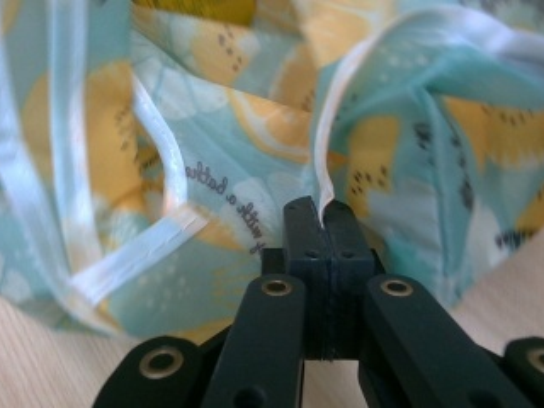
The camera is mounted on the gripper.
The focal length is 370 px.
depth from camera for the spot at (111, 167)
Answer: 11.8 centimetres
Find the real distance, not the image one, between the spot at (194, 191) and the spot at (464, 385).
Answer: 9.2 centimetres
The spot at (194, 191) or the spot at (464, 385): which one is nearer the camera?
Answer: the spot at (464, 385)
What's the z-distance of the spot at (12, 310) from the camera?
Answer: 12.6 centimetres
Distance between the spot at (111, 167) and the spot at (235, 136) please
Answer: 4.1 centimetres
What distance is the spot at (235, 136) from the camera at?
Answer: 12.7 centimetres
